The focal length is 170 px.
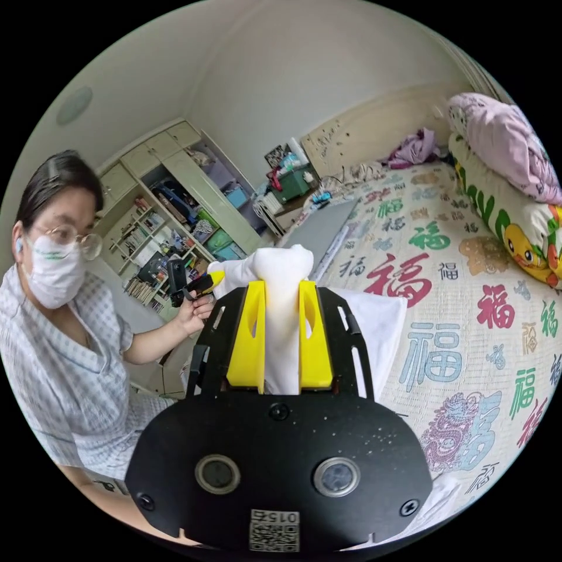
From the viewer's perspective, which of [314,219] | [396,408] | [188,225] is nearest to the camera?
[396,408]

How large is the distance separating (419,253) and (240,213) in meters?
2.367

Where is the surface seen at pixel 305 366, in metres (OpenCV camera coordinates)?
(0.010, 0.034, 0.065)

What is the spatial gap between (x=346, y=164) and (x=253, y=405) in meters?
1.687

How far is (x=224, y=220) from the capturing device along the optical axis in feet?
6.720

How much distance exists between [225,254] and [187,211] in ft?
2.558

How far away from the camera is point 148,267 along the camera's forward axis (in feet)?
5.837

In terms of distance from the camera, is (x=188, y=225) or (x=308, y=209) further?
(x=188, y=225)

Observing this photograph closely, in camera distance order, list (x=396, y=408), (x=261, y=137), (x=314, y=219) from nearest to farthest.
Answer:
(x=396, y=408) → (x=314, y=219) → (x=261, y=137)

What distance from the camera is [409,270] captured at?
344 millimetres

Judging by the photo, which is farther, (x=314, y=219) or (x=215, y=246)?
(x=215, y=246)

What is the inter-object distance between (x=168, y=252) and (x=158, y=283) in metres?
0.450

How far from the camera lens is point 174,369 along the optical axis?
1870mm

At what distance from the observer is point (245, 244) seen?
229.5 centimetres

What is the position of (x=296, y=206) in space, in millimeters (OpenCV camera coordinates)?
(131, -750, 1466)

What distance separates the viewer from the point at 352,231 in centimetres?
63.6

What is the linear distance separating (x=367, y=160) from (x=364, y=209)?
813mm

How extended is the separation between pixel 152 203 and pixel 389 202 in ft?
8.154

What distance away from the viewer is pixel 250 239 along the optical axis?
234.1 centimetres

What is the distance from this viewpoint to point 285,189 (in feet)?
4.997

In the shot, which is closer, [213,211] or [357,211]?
[357,211]

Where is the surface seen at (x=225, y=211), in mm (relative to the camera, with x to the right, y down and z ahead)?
(-772, -1015, 2037)

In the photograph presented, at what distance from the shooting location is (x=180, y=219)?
1715mm
